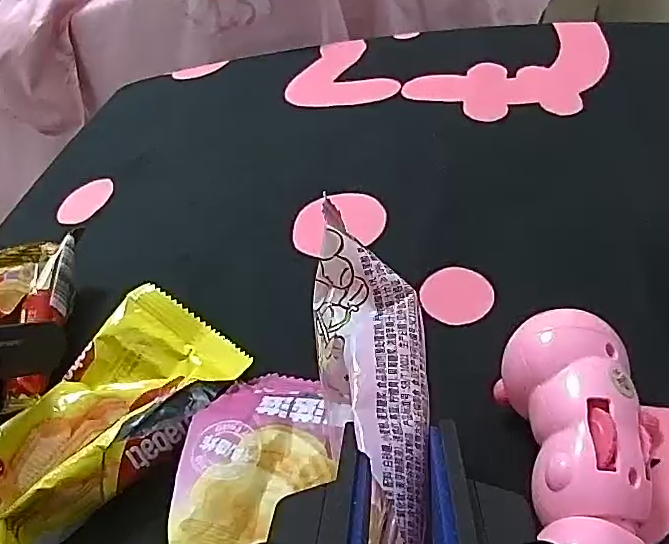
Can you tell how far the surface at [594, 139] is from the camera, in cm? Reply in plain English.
The depth of the surface at [594, 139] is 27.7 cm.
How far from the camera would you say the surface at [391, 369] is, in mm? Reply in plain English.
Relative to the camera, the surface at [391, 369] sits at a depth of 126 mm.
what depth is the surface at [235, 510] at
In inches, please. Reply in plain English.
The camera is separated from the surface at [235, 510] by 5.9 in.
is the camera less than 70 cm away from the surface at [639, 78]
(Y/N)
Y
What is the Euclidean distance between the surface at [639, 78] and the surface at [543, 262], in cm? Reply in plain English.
From the surface at [639, 78] to the surface at [543, 262] it is 17.3 cm.
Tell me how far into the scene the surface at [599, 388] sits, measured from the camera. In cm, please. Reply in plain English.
From where the picture was taken, the surface at [599, 388] is about 13.8 cm away.
